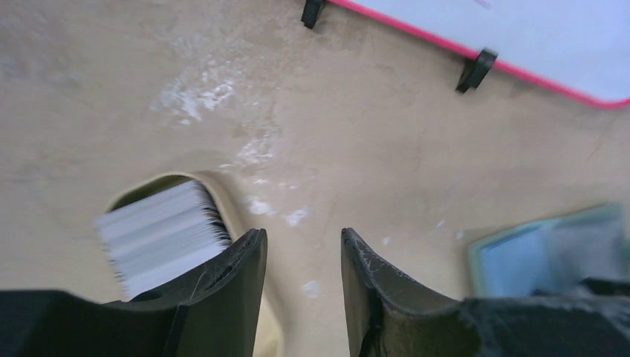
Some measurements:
Prompt: Given the gripper's current pointing direction, how far ahead of the fingertips is the beige tray located at (270, 334) in inches?
Response: 0.6 inches

Prompt: Determine the axial distance between the fingertips and the whiteboard located at (559, 40). [inches]
Response: 6.2 inches

Prompt: Measure the sideways offset of the whiteboard located at (559, 40) from the jaws. [inches]
Response: Right 7.4 inches

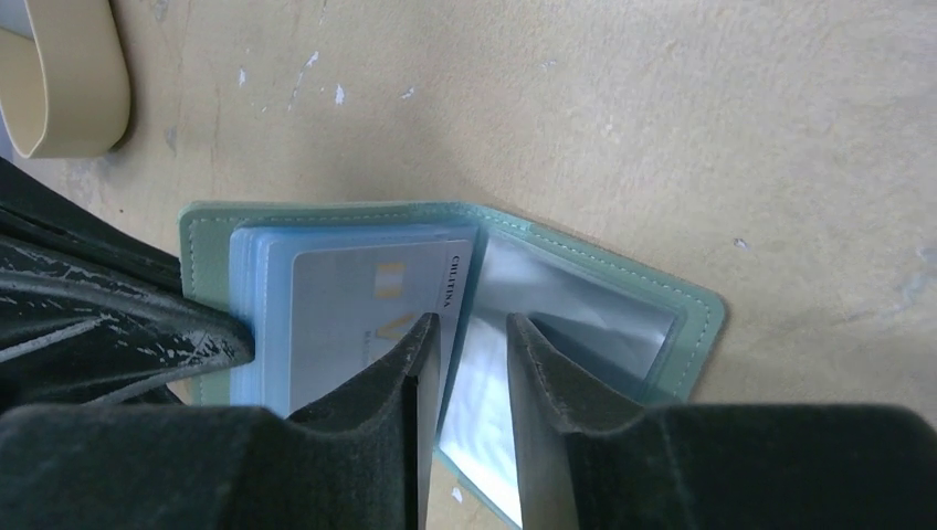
Prompt: Measure the sideways offset of the sage-green card holder located at (632, 320) from the jaws. [inches]
Response: Right 1.8 inches

